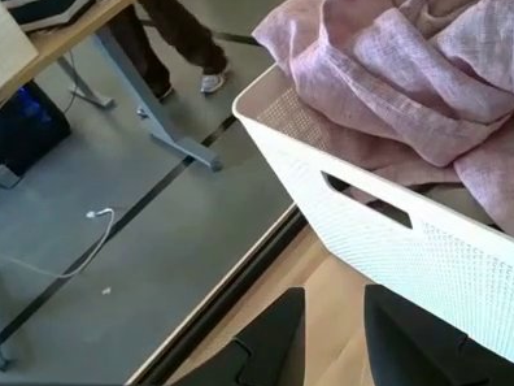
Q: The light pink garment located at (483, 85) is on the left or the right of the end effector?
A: Right!
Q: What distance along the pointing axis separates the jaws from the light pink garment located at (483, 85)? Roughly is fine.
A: 7 in or so.
